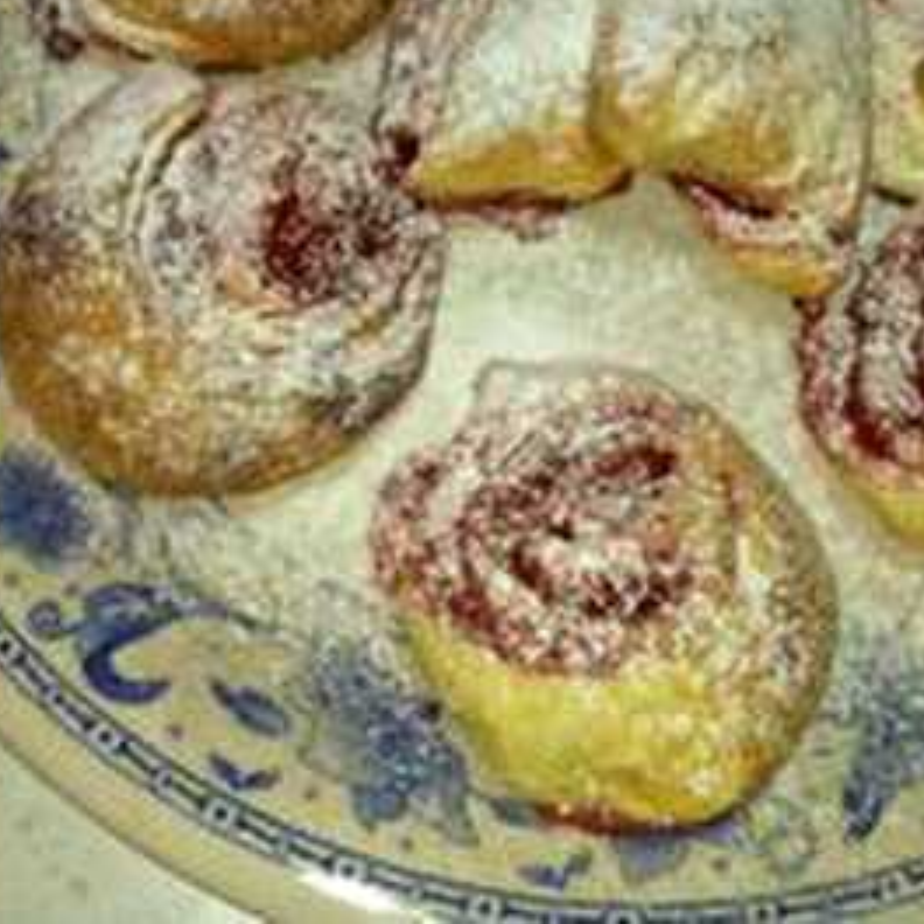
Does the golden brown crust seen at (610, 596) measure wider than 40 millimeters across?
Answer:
Yes
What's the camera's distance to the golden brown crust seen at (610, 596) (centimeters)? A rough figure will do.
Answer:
Around 66 centimeters
